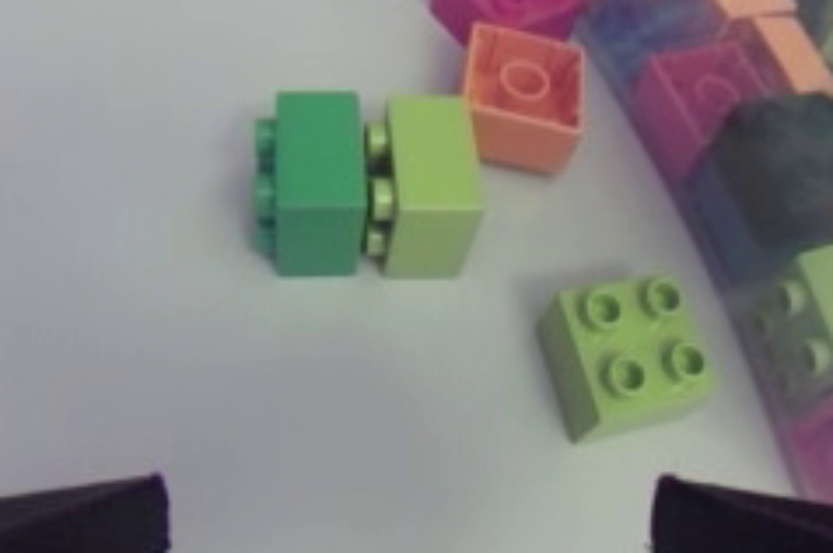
Query: In OpenGL-style texture coordinates with v = 0 at the bottom of the image, which has the smaller v, the lime green brick @ x=425, y=215 or the bright green brick @ x=628, y=362?
Options: the bright green brick | the lime green brick
Result: the bright green brick
Query: If the arm slides the bright green brick @ x=628, y=362 to the left in the image, does that move it toward or away from the lime green brick @ x=425, y=215?
Options: away from | toward
Result: toward
Query: If a scanner bar swept this photo starting at its right side, which would it pass over later, the bright green brick @ x=628, y=362 or the lime green brick @ x=425, y=215?
Options: the bright green brick | the lime green brick
Result: the lime green brick
Query: If the items were listed from top to bottom as they appear in the image, would the bright green brick @ x=628, y=362 come before the lime green brick @ x=425, y=215?
Options: yes | no
Result: no
